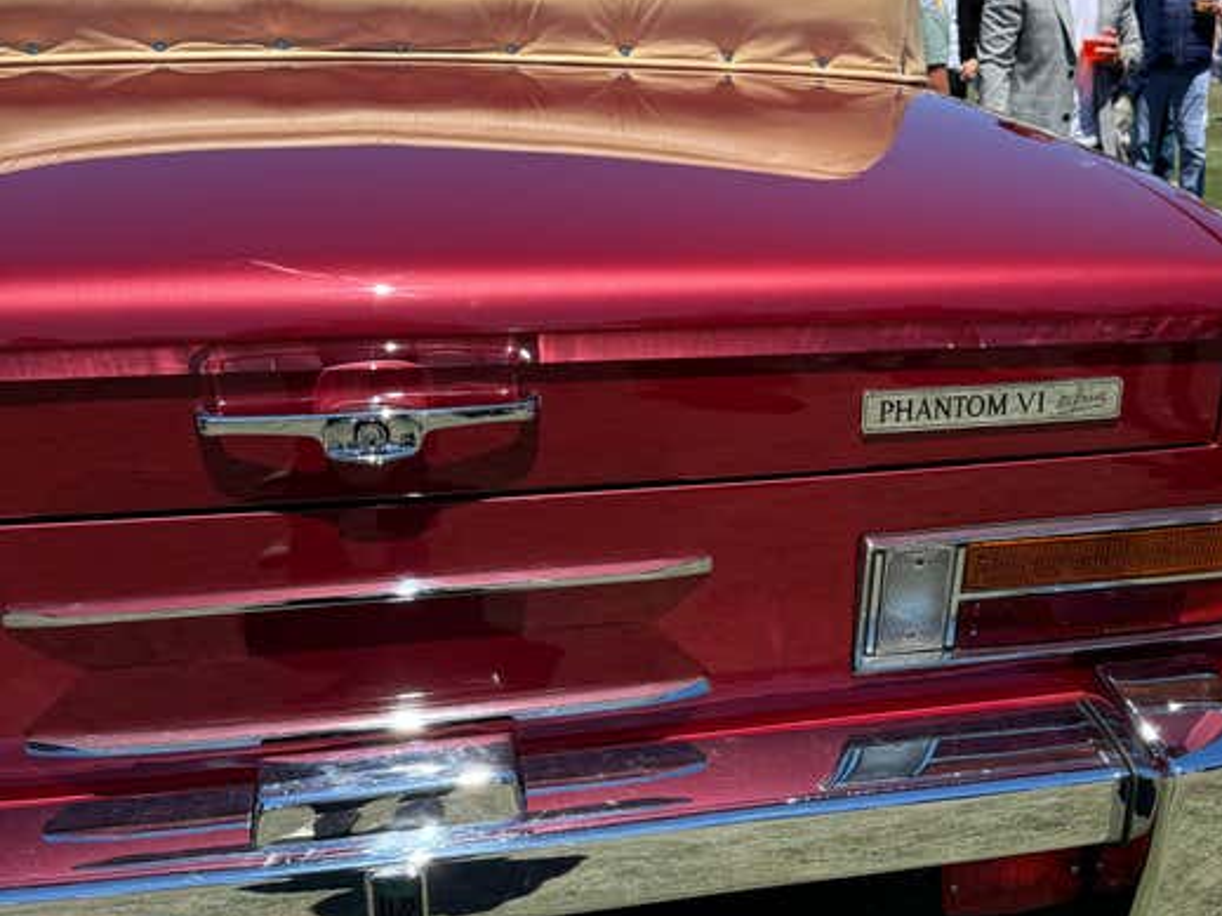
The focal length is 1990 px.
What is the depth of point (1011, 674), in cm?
176.2
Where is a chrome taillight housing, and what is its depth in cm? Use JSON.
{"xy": [1072, 582], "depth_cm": 173.1}
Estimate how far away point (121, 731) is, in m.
1.60
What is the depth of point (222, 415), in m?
1.51
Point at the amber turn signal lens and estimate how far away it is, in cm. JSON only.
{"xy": [1136, 552], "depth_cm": 173.3}
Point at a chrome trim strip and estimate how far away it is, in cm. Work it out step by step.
Pixel: (384, 724)
Edges: (27, 752), (709, 691)
Size in the image = √((709 − 27)² + (752 − 691)²) = 685 px
Real size ≈ 58.3 cm
Depth = focal length × real size ÷ size in the image = 1990 × 58.3 ÷ 685 = 169.4 cm
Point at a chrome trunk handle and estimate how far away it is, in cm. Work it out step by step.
Pixel: (366, 427)
Edges: (201, 434), (535, 417)
Size in the image = √((535 − 201)² + (434 − 417)²) = 334 px
Real size ≈ 25.8 cm
Depth = focal length × real size ÷ size in the image = 1990 × 25.8 ÷ 334 = 153.7 cm
